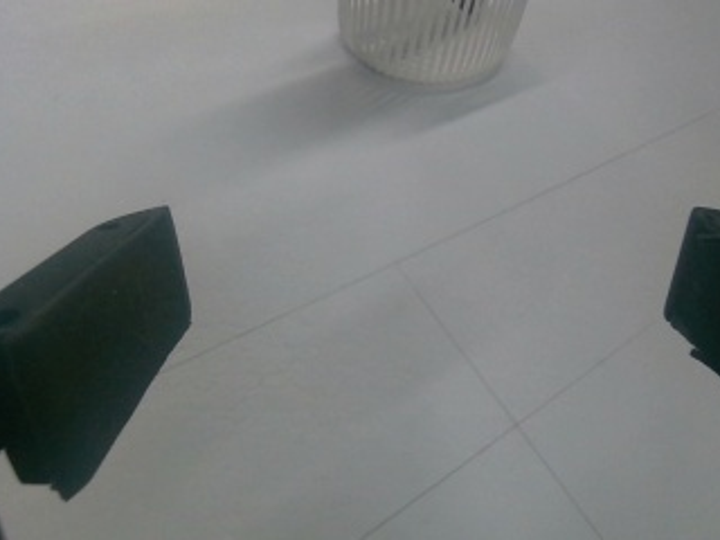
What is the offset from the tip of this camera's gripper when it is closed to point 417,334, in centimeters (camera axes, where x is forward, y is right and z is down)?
(11.3, 1.4, 3.4)

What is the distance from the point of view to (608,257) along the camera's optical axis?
256 mm

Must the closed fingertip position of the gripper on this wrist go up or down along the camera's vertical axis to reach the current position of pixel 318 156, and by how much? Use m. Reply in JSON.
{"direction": "up", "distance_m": 0.059}

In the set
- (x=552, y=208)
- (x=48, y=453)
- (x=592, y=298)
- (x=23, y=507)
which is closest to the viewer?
(x=48, y=453)

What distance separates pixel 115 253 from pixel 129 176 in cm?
20.6

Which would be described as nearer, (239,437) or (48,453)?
(48,453)

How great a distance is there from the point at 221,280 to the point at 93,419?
0.162m

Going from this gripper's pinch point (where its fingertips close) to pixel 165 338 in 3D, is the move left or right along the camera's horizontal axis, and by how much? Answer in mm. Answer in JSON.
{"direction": "left", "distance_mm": 45}

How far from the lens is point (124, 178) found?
0.829 feet

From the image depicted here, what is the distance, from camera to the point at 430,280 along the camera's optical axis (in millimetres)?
238

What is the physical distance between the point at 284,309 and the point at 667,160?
0.869 ft

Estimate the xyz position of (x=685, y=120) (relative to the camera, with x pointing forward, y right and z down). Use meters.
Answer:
(0.331, 0.233, -0.107)

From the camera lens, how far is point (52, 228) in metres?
0.232

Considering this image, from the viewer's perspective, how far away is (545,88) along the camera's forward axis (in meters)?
0.333

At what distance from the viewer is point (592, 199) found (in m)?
0.279

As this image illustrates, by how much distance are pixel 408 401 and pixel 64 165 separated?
205 mm

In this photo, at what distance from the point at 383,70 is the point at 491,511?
260 millimetres

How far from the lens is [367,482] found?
0.604ft

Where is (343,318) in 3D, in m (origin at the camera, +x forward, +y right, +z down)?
(0.222, -0.007, 0.022)

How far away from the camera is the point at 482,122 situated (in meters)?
0.307

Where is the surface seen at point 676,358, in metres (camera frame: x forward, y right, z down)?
(0.225, 0.154, 0.043)

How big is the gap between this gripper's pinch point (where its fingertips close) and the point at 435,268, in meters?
0.136

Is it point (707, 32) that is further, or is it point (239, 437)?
point (707, 32)

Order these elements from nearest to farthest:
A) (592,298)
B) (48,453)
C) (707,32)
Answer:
(48,453) < (592,298) < (707,32)

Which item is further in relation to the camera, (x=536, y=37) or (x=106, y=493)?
(x=536, y=37)

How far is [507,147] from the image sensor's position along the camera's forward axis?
0.971ft
